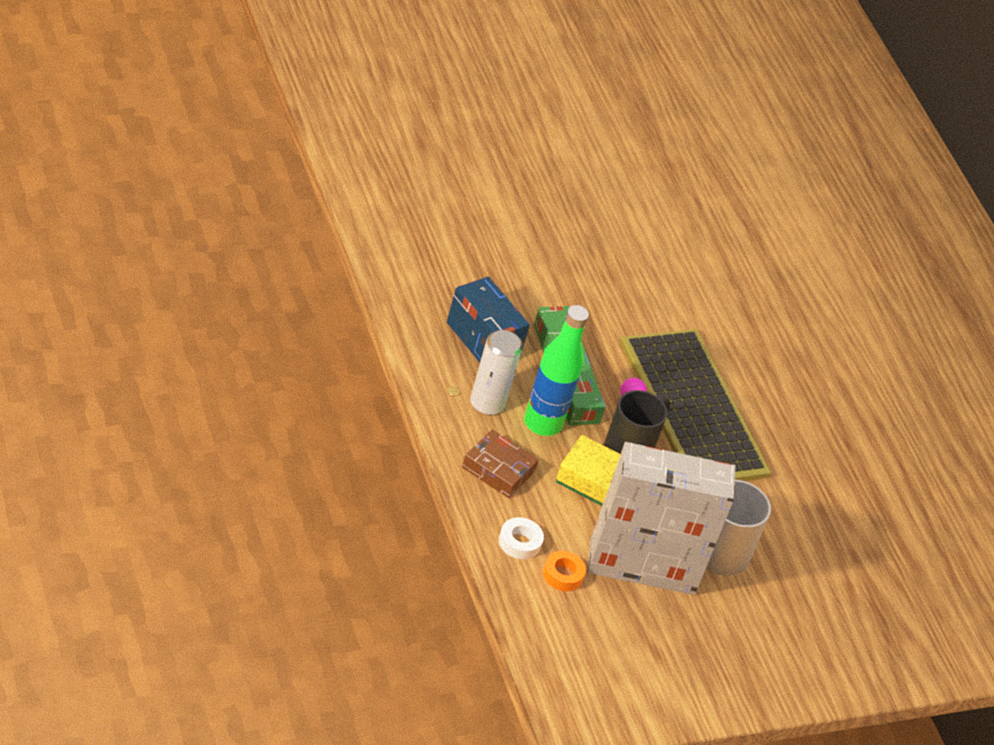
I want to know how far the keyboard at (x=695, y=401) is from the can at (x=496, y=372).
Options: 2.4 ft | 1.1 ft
1.1 ft
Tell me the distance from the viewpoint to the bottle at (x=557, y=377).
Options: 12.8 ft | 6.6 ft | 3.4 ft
12.8 ft
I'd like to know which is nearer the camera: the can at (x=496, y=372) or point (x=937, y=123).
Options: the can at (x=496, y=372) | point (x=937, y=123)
the can at (x=496, y=372)
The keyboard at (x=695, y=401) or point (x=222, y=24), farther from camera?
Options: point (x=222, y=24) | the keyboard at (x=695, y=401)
point (x=222, y=24)
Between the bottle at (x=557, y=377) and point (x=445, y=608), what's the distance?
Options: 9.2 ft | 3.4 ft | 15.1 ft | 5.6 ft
3.4 ft
